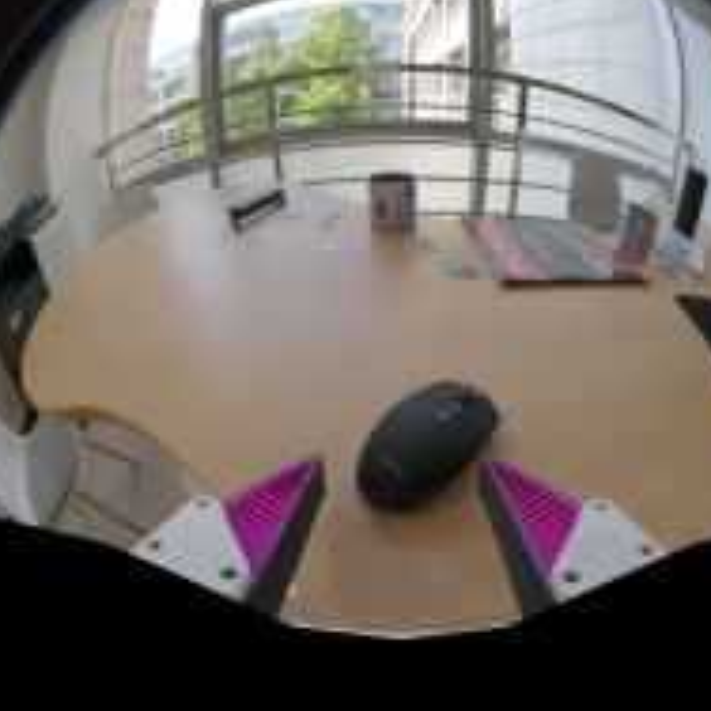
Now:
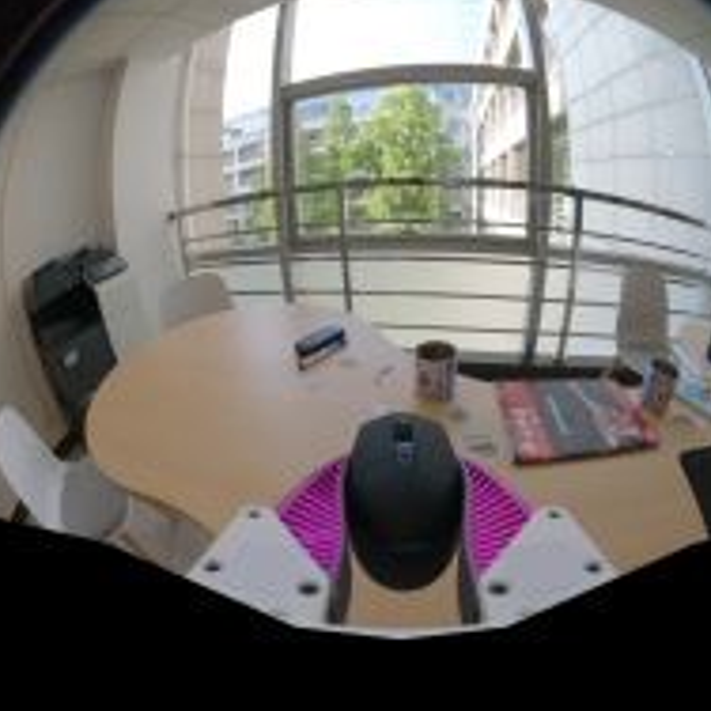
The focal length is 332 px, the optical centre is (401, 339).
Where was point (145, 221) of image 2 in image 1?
[76, 162]
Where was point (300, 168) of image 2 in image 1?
[228, 79]
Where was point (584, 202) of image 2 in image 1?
[529, 89]
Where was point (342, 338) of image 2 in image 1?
[280, 198]
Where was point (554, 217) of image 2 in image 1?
[496, 102]
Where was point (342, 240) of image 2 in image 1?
[273, 137]
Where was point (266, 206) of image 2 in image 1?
[194, 116]
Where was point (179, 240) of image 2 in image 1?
[108, 171]
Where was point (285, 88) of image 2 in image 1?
[216, 6]
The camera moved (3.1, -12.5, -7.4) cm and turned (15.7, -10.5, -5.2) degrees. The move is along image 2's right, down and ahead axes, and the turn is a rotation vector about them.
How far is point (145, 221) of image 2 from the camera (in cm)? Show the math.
Match in image 1: (76, 162)
Lens distortion: too large to triangulate
Estimated depth ~ 157.9 cm
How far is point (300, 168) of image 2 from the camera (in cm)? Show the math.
Match in image 1: (228, 79)
Lens distortion: too large to triangulate
Estimated depth ~ 176.9 cm
